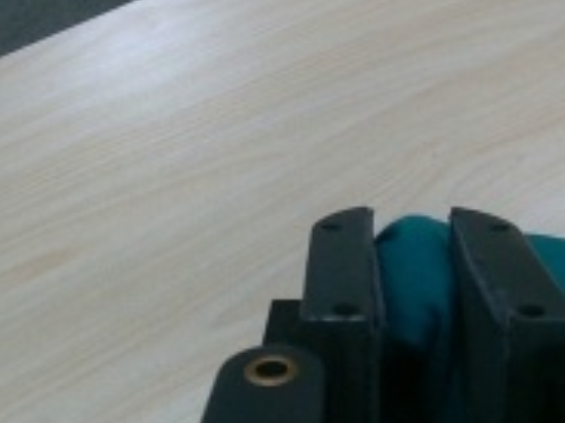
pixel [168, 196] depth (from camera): 11 in
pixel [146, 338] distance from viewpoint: 10 in
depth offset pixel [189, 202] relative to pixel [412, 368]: 7 in
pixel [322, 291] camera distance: 3 in
